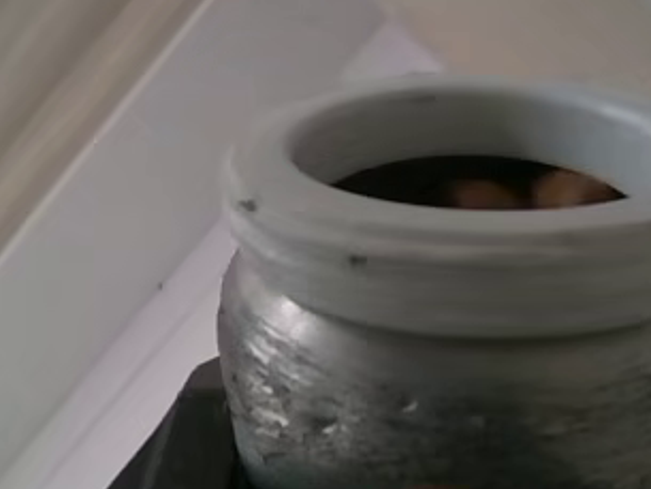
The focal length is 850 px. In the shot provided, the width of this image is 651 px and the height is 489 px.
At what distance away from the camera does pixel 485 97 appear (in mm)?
72

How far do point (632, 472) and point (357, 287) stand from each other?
0.079 ft

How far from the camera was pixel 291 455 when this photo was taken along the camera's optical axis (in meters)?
0.062

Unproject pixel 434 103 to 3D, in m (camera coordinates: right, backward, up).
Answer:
(0.009, -0.073, 0.012)

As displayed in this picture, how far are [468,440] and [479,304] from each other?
1.0 centimetres

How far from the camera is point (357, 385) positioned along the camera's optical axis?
57 millimetres

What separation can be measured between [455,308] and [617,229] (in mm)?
12

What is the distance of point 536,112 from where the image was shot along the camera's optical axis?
7.2 cm

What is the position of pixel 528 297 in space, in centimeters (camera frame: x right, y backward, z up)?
(1.3, -5.2, -0.3)

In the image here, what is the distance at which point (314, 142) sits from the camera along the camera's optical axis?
0.228 feet

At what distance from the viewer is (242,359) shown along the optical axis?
0.209 ft

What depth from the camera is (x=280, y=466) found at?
0.207 feet

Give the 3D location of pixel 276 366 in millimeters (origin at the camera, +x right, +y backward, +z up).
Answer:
(-3, -61, -9)

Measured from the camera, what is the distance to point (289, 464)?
0.062 metres

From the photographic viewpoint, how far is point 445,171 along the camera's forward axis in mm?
75
